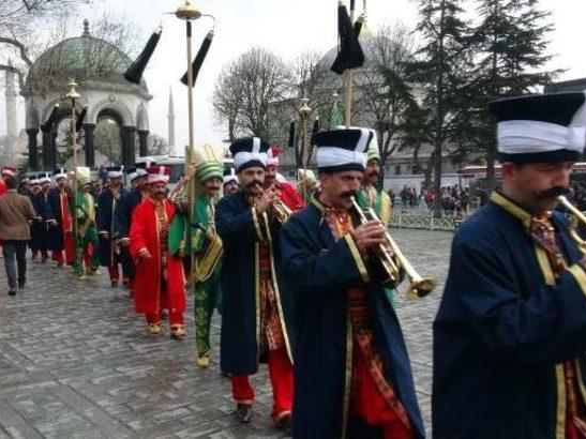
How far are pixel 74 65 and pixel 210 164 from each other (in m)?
25.9

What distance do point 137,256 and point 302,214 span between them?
4862 millimetres

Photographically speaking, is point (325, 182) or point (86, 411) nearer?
point (325, 182)

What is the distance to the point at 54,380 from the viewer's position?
6080 millimetres

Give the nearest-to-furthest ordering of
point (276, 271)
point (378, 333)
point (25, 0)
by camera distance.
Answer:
point (378, 333)
point (276, 271)
point (25, 0)

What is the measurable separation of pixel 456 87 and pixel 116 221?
24566 mm

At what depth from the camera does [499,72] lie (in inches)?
1191

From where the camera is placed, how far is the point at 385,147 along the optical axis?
4078 cm

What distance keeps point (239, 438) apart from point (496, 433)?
2.80 meters

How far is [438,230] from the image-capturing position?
83.6 feet

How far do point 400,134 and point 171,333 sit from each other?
2987 centimetres

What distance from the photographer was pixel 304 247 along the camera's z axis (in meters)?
3.46

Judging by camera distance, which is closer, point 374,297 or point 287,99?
point 374,297

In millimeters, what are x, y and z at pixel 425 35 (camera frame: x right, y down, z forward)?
(6807, -9415, 31577)

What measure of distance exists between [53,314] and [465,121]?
25.2m

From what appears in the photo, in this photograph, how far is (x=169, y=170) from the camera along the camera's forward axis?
9289 mm

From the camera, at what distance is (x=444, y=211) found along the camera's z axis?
1262 inches

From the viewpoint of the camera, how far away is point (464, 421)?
2.30m

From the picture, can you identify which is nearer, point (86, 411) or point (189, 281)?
point (86, 411)

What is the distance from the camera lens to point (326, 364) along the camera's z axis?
130 inches

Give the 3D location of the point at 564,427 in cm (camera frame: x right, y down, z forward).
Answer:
(99, 76, 225)

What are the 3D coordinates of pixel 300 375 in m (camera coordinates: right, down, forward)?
(0.04, 0.87, 3.43)

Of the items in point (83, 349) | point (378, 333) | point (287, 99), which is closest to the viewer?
point (378, 333)
